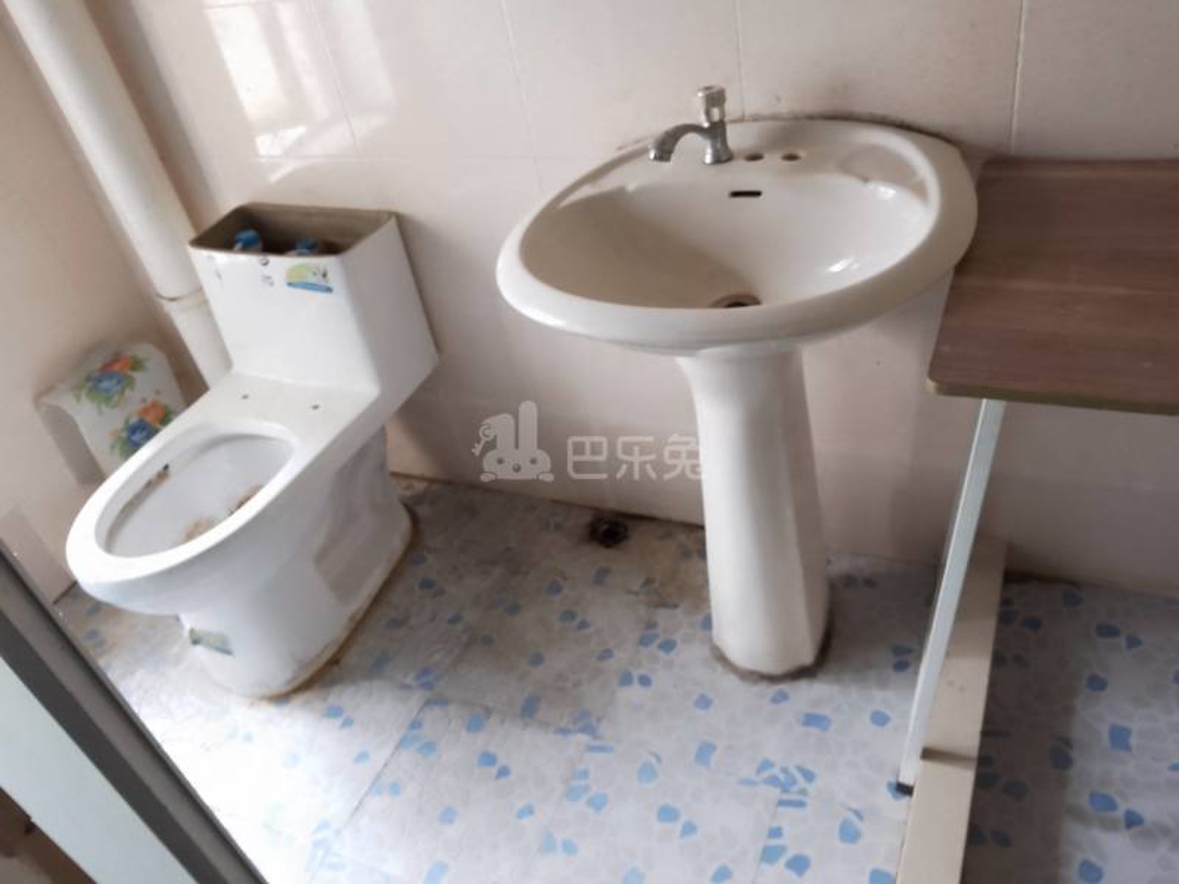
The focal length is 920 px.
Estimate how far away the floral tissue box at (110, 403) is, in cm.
196.8
